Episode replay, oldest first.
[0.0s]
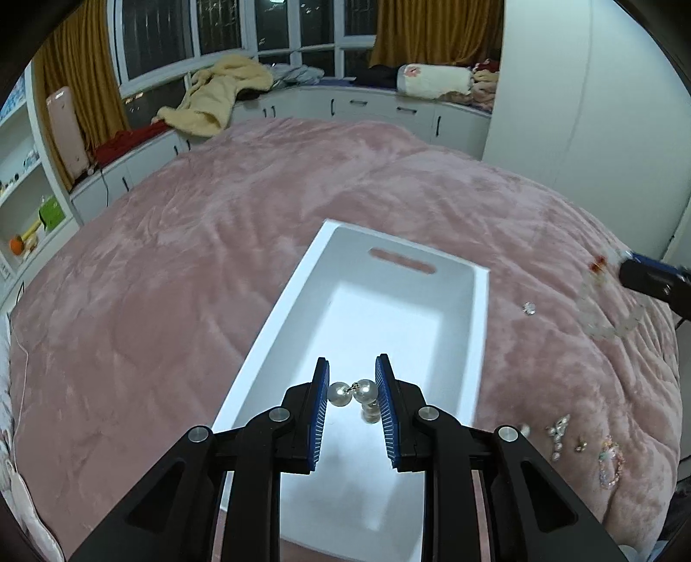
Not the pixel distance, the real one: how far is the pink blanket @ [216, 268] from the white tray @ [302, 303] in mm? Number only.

187

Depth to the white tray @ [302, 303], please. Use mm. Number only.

246

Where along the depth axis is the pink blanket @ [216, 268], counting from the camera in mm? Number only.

350

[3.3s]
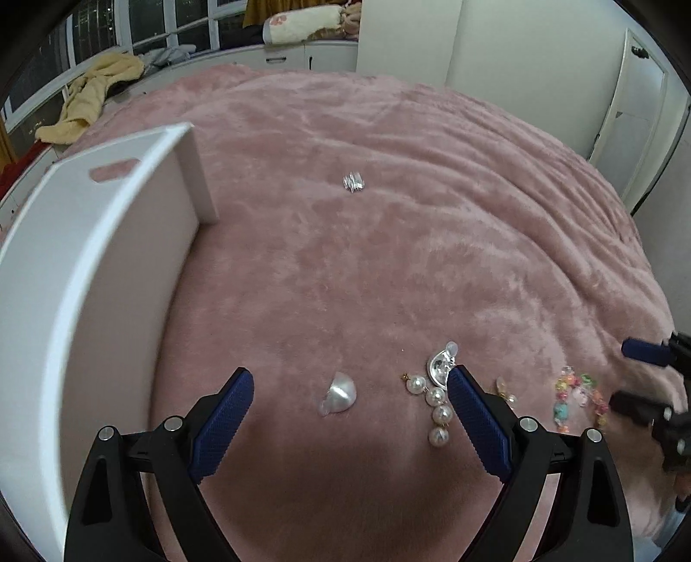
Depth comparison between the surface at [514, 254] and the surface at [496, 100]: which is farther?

surface at [496, 100]

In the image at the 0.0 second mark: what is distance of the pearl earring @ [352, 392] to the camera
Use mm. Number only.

112

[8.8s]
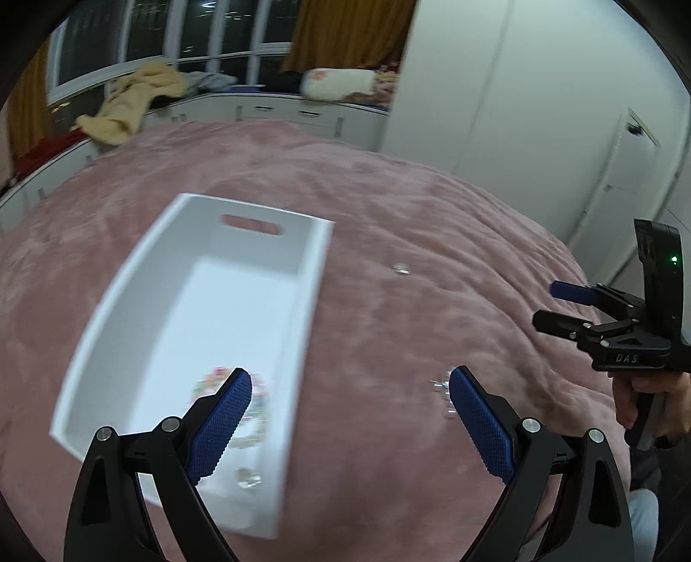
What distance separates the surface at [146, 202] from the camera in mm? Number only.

338

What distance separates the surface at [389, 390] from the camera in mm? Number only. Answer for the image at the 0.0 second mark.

95

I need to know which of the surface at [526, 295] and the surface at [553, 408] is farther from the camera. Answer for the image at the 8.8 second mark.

surface at [526, 295]

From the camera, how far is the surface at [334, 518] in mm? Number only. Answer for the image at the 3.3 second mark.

106

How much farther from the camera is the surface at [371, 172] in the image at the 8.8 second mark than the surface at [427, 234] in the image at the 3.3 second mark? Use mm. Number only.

412

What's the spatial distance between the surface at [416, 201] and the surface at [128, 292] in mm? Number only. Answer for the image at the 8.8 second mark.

545

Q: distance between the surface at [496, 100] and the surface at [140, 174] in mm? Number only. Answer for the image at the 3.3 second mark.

1339

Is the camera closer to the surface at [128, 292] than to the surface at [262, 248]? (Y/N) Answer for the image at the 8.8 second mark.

Y.

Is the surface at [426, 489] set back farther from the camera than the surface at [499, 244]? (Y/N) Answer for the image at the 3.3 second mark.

N.

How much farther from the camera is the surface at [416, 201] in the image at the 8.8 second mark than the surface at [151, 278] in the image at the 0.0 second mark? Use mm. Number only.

197

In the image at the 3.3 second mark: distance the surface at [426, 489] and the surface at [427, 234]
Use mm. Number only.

181

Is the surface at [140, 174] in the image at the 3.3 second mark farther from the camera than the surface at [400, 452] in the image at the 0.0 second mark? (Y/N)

Y.

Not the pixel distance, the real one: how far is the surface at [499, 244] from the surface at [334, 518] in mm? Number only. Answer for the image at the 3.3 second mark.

236

